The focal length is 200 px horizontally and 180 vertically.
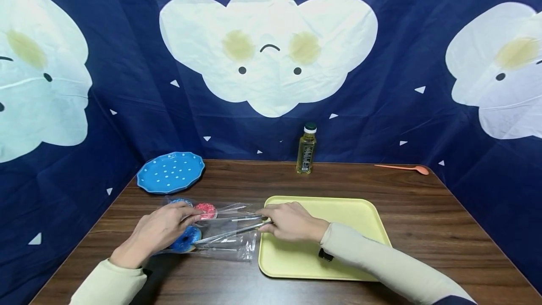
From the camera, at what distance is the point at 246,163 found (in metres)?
0.714

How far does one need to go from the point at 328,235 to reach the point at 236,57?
0.471 m

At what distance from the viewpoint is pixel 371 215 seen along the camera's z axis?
53.3 cm

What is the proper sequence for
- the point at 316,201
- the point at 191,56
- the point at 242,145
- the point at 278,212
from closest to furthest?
the point at 278,212, the point at 191,56, the point at 316,201, the point at 242,145

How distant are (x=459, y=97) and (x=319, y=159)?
0.434 metres

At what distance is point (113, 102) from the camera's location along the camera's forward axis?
0.554m

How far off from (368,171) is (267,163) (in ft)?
1.164

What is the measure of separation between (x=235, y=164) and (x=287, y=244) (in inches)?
13.82

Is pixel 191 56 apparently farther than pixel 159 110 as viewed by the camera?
No

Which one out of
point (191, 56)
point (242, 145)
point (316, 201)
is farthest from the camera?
point (242, 145)

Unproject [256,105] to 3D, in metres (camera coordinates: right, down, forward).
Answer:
(-0.060, -0.142, 0.546)

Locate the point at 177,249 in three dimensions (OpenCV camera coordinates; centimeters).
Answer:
(-22.2, 23.7, 43.7)

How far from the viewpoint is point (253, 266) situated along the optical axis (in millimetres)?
438

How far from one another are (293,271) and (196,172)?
1.403 ft

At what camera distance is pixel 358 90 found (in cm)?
51.7

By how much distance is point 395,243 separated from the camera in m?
0.488

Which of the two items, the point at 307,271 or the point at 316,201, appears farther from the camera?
the point at 316,201

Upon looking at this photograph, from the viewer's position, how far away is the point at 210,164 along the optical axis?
716 mm

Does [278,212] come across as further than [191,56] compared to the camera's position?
No

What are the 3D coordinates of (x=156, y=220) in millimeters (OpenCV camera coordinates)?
(-222, 139, 365)

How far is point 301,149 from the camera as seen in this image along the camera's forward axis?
61.3cm

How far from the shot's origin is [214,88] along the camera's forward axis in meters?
0.513

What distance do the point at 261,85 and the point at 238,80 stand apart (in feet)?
0.195
